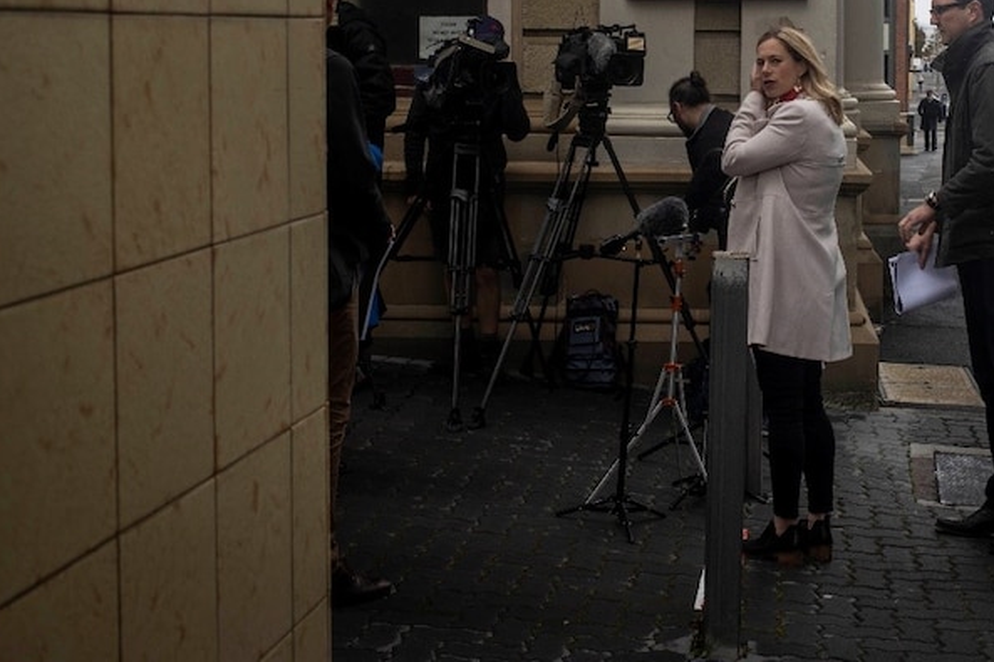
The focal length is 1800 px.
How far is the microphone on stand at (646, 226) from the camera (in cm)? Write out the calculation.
Opposite edges: (598, 248), (690, 217)
Actual span ≈ 36.7 cm
Span in the image = sqrt((690 - 598)^2 + (248 - 217)^2) = 97 px
Distance from the camera = focal length * actual span / span in the image = 1800 * 36.7 / 97 = 681.0 cm
